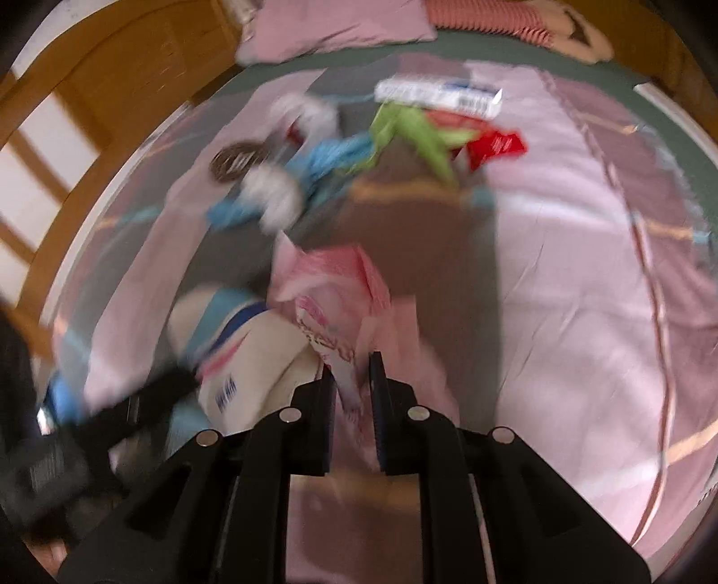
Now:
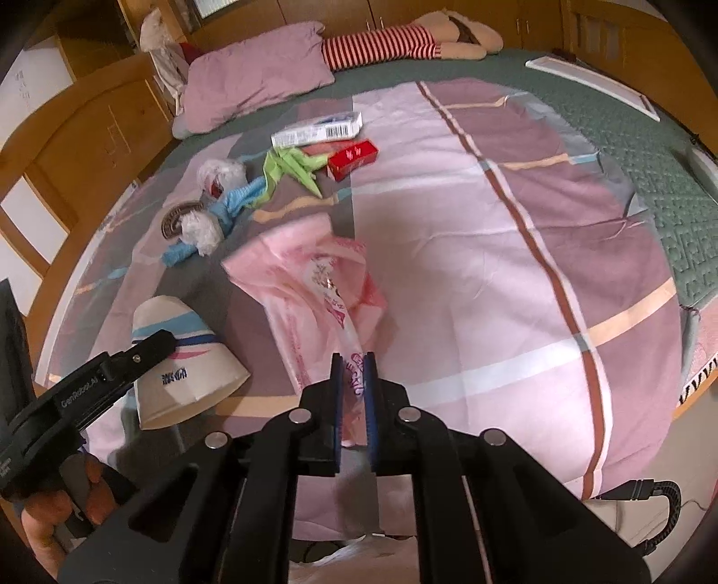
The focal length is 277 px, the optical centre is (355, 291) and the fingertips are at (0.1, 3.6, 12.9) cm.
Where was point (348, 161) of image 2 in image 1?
[489, 151]
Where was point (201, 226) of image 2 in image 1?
[274, 193]
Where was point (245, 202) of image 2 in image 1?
[338, 164]
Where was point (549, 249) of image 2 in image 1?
[670, 352]
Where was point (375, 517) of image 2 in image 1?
out of view
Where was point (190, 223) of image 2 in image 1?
[259, 186]
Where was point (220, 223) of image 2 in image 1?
[300, 190]
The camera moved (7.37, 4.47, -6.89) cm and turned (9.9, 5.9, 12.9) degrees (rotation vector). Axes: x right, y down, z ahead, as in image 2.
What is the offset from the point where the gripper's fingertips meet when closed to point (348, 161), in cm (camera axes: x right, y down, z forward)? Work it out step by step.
Match in image 1: (489, 151)
Lens distortion: too large to triangulate
Estimated depth ≈ 27.5 cm
Right of the camera ≈ -0.8 cm
Down from the camera ≈ -14.0 cm
Offset = (right, down, depth) - fingertips = (-0.8, -14.0, 27.5) - (0.1, 3.6, 12.9) = (-0.9, -17.6, 14.6) cm
Would the fingertips close on that exact spot? no
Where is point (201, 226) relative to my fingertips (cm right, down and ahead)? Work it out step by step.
Match in image 1: (274, 193)
Lens distortion: too large to triangulate
Estimated depth ≈ 24.7 cm
Right of the camera ≈ -15.9 cm
Down from the camera ≈ -6.7 cm
Offset = (right, down, depth) - fingertips = (-15.9, -6.7, 24.7) - (0.1, 3.6, 12.9) = (-16.0, -10.3, 11.8) cm
Would the fingertips close on that exact spot? no
